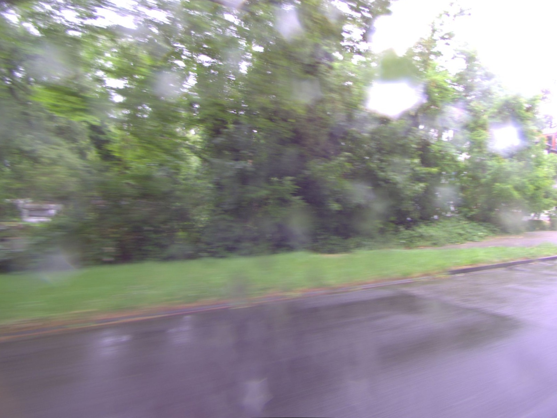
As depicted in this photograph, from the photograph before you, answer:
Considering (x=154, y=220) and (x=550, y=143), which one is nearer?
(x=154, y=220)

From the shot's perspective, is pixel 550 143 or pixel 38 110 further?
pixel 550 143

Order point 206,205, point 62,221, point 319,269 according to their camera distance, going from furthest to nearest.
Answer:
1. point 206,205
2. point 62,221
3. point 319,269

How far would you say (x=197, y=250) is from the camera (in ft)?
42.4

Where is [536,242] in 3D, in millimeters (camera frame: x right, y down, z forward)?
(9964, 1226, 12740)

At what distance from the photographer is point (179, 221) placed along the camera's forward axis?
46.4 feet

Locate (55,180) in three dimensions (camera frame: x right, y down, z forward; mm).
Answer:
(-7849, -958, 12478)

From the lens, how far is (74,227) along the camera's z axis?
1207 centimetres

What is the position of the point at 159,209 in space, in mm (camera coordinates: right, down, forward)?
(-4497, 8, 13285)

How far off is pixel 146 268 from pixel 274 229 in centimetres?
859

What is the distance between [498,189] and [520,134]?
11.3ft

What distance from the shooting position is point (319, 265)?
24.1 ft

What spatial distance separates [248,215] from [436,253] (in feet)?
31.9

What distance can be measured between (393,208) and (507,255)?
8.19m

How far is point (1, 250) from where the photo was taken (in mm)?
11898

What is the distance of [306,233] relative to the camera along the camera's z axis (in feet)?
46.1

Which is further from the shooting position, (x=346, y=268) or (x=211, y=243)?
(x=211, y=243)

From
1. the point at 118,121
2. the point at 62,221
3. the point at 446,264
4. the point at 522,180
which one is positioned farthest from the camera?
the point at 522,180

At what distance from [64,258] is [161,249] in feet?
10.2

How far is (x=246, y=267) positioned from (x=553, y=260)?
11.1m

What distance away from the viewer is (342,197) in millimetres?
14634

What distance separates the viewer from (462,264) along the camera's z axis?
8489 mm

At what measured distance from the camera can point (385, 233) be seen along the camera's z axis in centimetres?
1511
